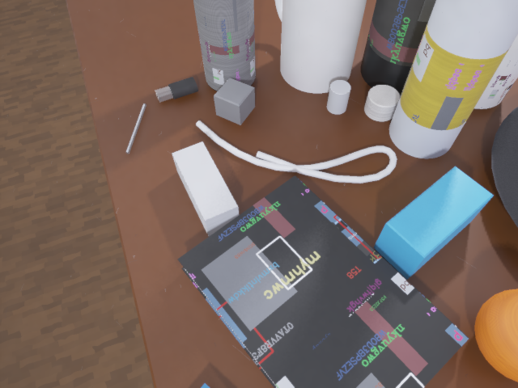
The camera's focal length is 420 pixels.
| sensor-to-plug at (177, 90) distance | 427 millimeters |
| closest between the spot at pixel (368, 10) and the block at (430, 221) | The block at (430, 221) |
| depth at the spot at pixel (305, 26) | 375 millimeters |
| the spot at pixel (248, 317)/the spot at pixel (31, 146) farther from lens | The spot at pixel (31, 146) |
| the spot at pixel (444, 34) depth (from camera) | 292 millimeters |
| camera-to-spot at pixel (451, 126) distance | 353 millimeters |
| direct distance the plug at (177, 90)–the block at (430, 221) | 271 millimeters |
